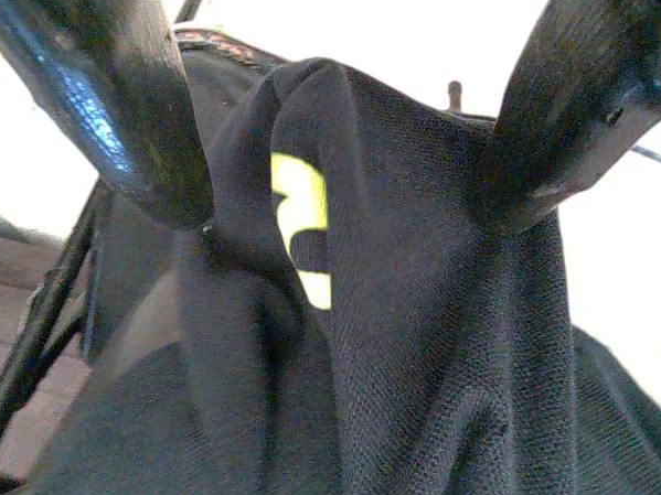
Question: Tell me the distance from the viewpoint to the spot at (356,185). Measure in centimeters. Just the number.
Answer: 10.0

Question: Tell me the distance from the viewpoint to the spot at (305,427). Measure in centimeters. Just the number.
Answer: 9.6

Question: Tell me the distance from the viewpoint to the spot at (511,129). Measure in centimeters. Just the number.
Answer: 8.3

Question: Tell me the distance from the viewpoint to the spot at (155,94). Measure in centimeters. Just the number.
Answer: 6.4

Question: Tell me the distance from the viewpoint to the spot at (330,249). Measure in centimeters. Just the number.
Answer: 9.6

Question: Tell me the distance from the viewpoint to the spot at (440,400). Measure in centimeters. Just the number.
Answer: 8.1

